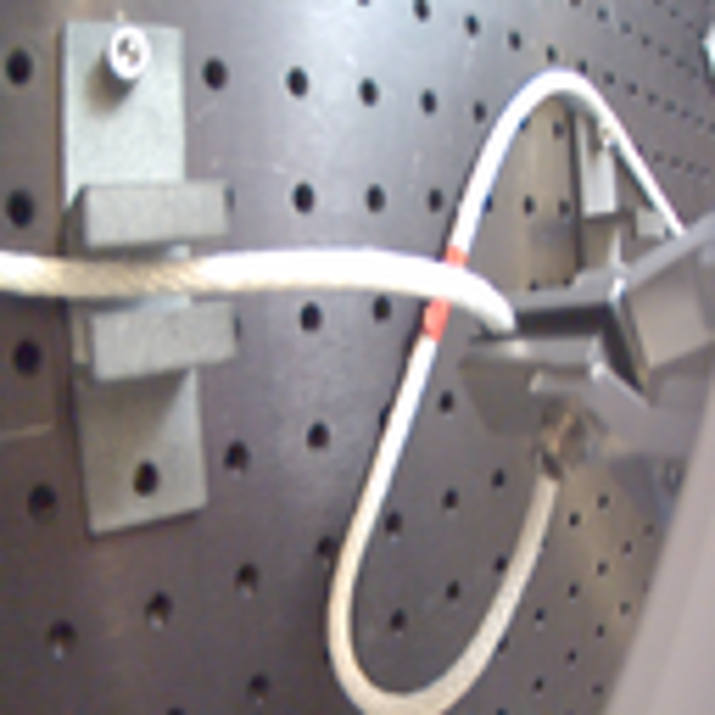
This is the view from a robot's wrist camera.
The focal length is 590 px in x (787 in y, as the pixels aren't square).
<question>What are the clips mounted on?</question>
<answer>They are mounted on a dark perforated metal board.</answer>
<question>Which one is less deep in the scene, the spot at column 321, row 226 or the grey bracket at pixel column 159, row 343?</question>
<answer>I'd say the grey bracket at pixel column 159, row 343.</answer>
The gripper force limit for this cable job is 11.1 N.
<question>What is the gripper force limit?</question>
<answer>11.1 N</answer>
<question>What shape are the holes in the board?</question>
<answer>The holes are round.</answer>
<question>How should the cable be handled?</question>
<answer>Grip it gently and avoid bending it sharply.</answer>
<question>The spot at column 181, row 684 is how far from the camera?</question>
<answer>13.8 centimetres from the camera.</answer>
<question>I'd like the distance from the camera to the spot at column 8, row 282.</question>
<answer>10.7 centimetres or so.</answer>
